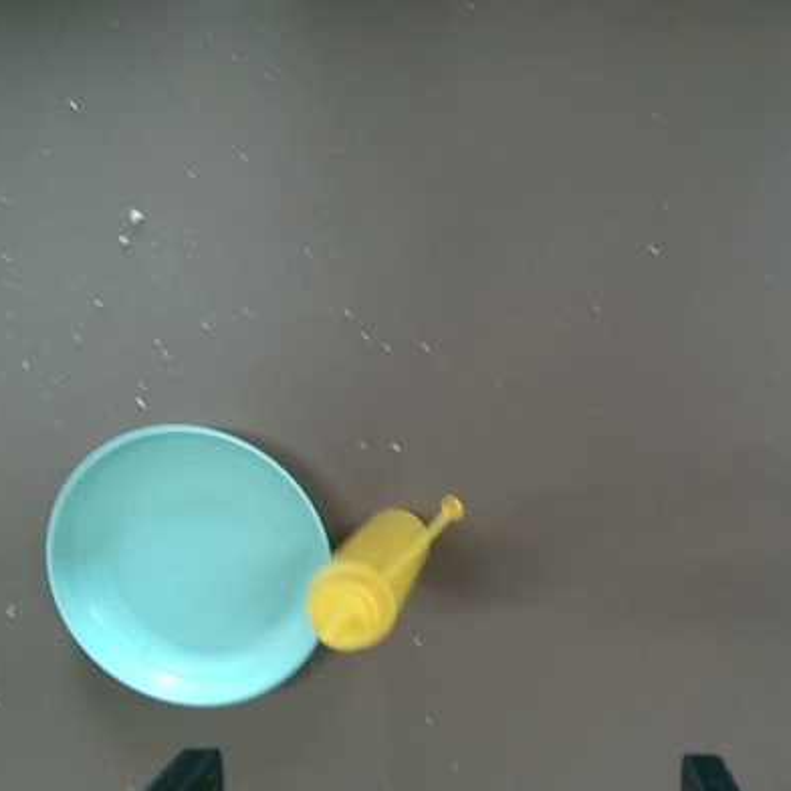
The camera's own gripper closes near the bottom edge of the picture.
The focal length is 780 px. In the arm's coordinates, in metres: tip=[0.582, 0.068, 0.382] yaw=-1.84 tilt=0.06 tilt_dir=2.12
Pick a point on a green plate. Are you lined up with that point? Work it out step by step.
Green plate: pixel (184, 566)
Where the gripper would land: (511, 488)
Gap right in the image ≈ -0.233 m
Gap up in the image ≈ -0.055 m
Image right, in the arm's axes = (cos(yaw), sin(yaw)) = (cos(-1.84), sin(-1.84)) = (-0.266, -0.964)
Image up, in the arm's axes = (-sin(yaw), cos(yaw)) = (0.964, -0.266)
Move = gap right × image right + gap up × image up = -0.233 × (-0.266, -0.964) + (-0.055) × (0.964, -0.266) = (0.009, 0.239) m
Goal = tip + move = (0.582, 0.068) + (0.009, 0.239) = (0.591, 0.307) m
Distance to move = √(0.009² + 0.239²) = 0.239 m
Lined up (within 0.02 m)? 0.239 ≥ 0.02, so no
